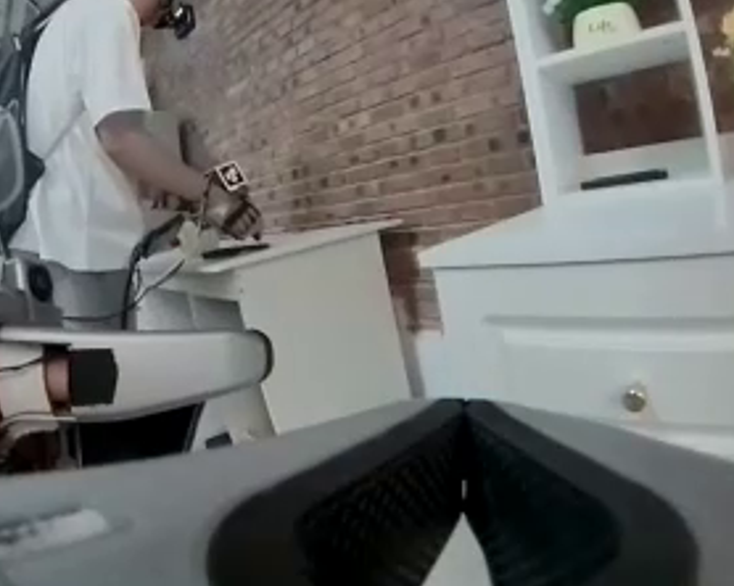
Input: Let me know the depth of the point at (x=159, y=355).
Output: ~0.155 m
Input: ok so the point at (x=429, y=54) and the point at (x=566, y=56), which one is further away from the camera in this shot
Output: the point at (x=429, y=54)
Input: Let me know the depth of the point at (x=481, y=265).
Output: ~0.350 m
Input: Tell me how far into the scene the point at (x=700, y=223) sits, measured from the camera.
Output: ~0.272 m
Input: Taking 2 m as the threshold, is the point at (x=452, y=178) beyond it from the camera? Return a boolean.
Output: false
